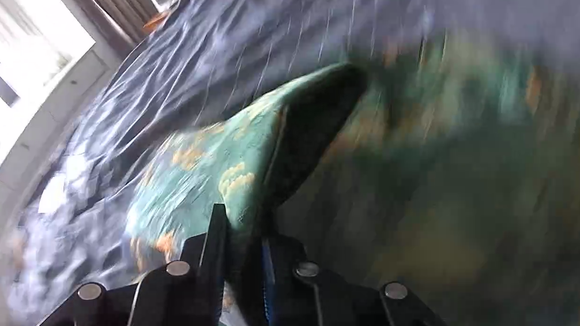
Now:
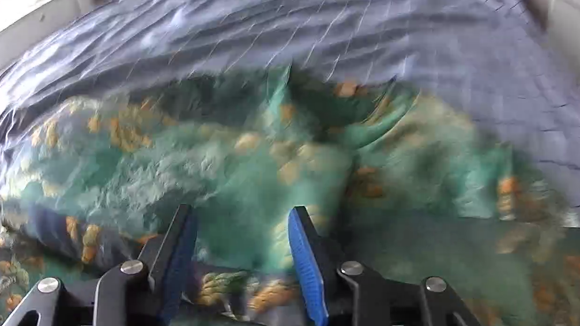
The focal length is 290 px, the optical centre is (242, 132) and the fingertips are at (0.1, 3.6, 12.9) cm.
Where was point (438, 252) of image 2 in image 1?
[492, 157]
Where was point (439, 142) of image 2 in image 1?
[475, 69]
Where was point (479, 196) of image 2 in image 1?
[514, 99]
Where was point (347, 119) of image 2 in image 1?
[401, 79]
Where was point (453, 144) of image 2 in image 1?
[486, 66]
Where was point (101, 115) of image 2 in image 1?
[190, 144]
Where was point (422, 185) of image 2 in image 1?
[472, 107]
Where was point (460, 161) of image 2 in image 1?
[495, 77]
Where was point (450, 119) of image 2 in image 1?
[478, 47]
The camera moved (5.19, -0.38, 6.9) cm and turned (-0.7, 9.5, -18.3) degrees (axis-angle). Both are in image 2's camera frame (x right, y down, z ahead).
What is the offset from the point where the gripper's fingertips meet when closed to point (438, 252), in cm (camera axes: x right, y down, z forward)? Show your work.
In image 1: (492, 157)
Lens distortion: too large to triangulate
Depth by eye ~ 14.1 cm
Right of the camera ~ 12.3 cm
Down from the camera ~ 7.6 cm
Offset = (right, down, depth) - fingertips = (12.3, 7.6, 14.1) - (0.1, 3.6, 12.9) = (12.2, 4.0, 1.2) cm
Would closing now pinch that exact spot? no
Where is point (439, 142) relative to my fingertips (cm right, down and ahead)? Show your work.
In image 1: (475, 69)
Lens distortion: too large to triangulate
Depth by eye ~ 22.0 cm
Right of the camera ~ 17.9 cm
Down from the camera ~ 0.9 cm
Offset = (right, down, depth) - fingertips = (17.9, 0.9, 22.0) - (0.1, 3.6, 12.9) = (17.8, -2.7, 9.1) cm
Would closing now pinch that exact spot? no
